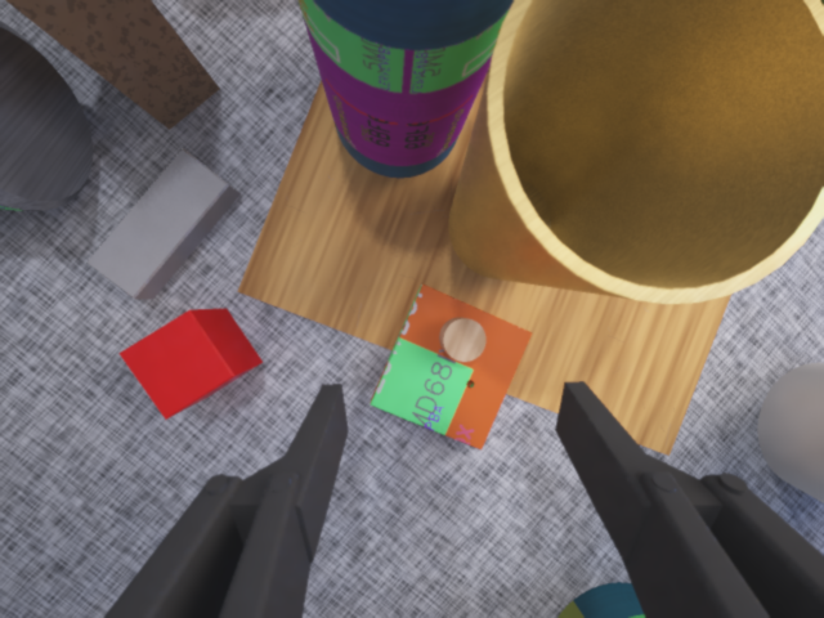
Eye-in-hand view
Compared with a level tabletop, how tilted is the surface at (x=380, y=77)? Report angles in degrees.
90°
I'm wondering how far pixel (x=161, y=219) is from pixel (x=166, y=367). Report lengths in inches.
2.6 in
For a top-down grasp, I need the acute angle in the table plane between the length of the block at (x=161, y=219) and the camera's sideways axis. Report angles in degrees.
51°
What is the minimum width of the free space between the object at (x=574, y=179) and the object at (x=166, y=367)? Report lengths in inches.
4.2 in
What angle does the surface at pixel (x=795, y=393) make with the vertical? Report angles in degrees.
7°
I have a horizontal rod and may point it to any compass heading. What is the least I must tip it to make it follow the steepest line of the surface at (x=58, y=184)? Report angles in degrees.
90°
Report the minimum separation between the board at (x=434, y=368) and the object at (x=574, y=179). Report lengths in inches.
0.6 in
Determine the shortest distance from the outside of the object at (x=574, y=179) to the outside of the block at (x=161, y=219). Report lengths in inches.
4.0 in
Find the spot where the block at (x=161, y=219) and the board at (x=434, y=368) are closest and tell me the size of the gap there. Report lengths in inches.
3.9 in
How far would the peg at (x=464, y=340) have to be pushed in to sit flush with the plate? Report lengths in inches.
0.5 in
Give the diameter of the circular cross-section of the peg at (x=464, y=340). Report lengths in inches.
0.8 in
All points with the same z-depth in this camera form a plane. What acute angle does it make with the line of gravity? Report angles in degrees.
85°
